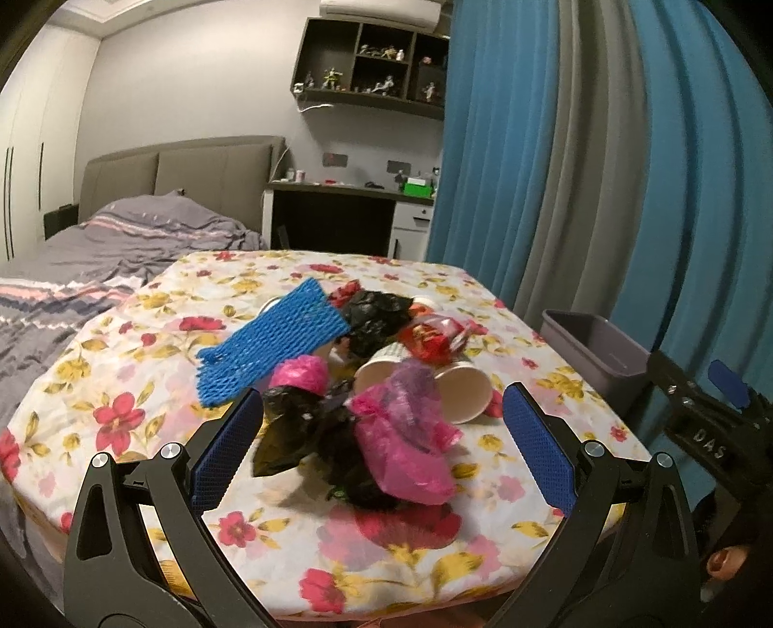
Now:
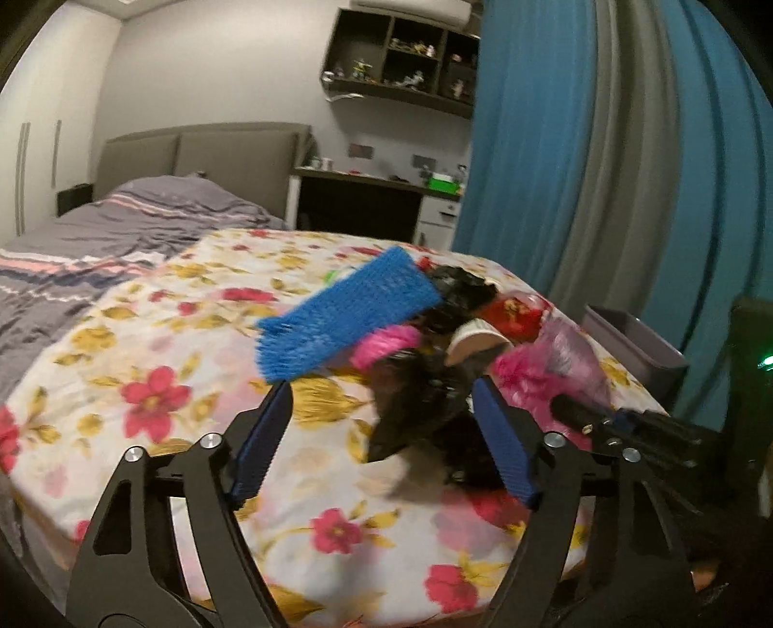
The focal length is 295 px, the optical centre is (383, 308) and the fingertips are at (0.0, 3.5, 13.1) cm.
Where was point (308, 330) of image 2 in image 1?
[237, 359]
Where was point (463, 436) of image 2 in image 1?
[344, 461]
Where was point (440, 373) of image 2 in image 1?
[308, 408]
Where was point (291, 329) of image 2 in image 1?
[223, 358]
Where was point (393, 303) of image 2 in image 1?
[306, 333]
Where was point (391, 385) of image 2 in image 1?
[268, 416]
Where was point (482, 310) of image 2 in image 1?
[400, 333]
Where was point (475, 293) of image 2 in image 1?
[392, 318]
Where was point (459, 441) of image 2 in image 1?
[341, 465]
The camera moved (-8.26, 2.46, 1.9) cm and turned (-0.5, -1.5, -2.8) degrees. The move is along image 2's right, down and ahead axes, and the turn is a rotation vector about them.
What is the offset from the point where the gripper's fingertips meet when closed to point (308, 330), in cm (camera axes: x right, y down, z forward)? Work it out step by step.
In image 1: (237, 359)
Lens distortion: too large to triangulate
Depth by eye ≈ 27.0 cm
Right of the camera ≈ -7.0 cm
Down from the camera ≈ 2.1 cm
From the fingertips = (right, down, depth) - fingertips = (-7.0, 2.1, 27.0) - (0.0, 3.5, 13.1) = (-7.0, -1.4, 13.9) cm
Is that point where the fingertips would close? no
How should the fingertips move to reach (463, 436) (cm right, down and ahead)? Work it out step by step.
In image 1: (344, 461)
Lens distortion: too large to triangulate
Depth by eye ≈ 18.4 cm
Right of the camera ≈ 5.5 cm
Down from the camera ≈ 8.8 cm
From the fingertips = (right, down, depth) - fingertips = (5.5, 8.8, 18.4) - (0.0, 3.5, 13.1) = (5.5, 5.3, 5.3) cm
Is that point where the fingertips would close? no
